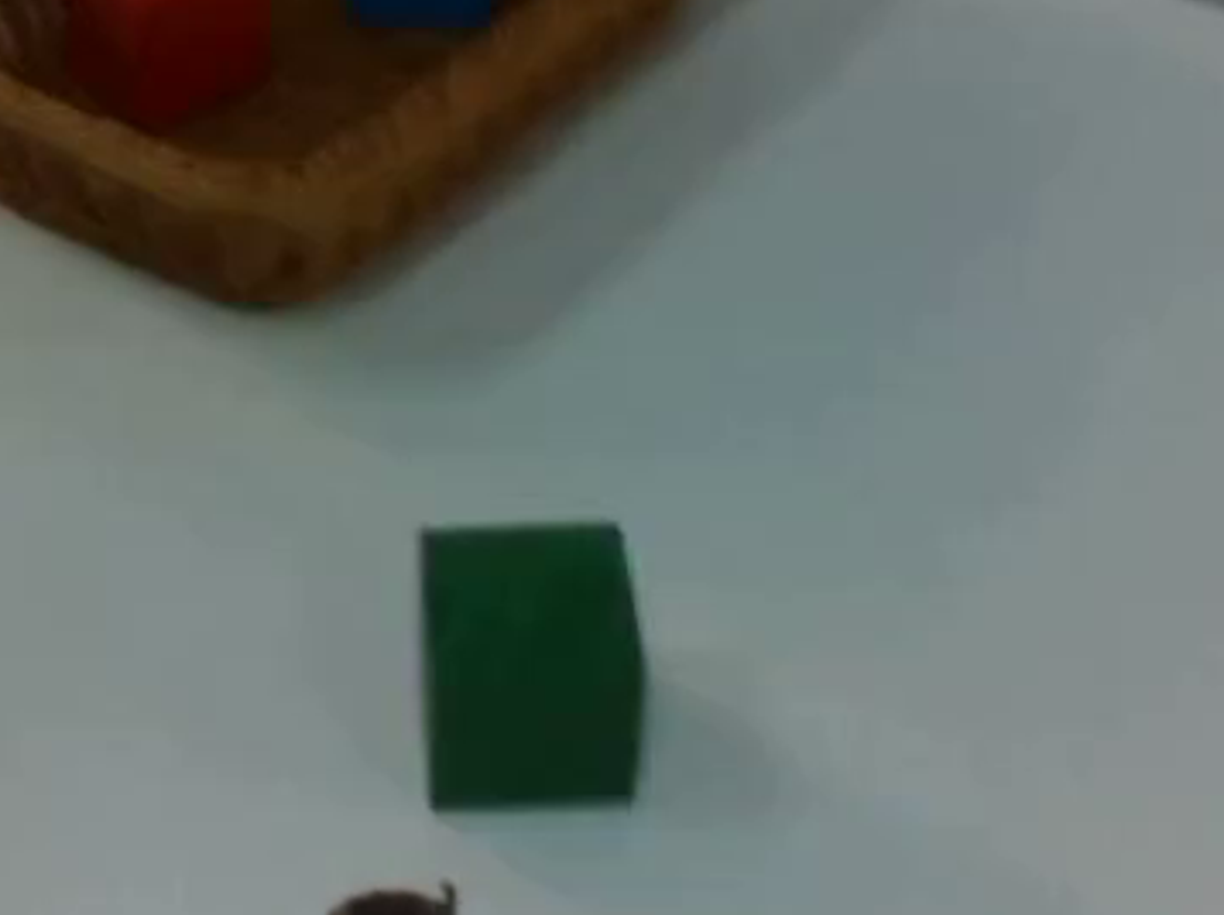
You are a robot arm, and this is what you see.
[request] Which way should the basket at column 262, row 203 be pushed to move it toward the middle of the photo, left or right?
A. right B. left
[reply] A.
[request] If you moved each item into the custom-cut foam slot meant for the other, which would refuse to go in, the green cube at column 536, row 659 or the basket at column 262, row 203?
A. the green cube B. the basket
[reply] B.
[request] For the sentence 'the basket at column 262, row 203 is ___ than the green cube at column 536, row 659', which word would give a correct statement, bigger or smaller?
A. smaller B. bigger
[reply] B.
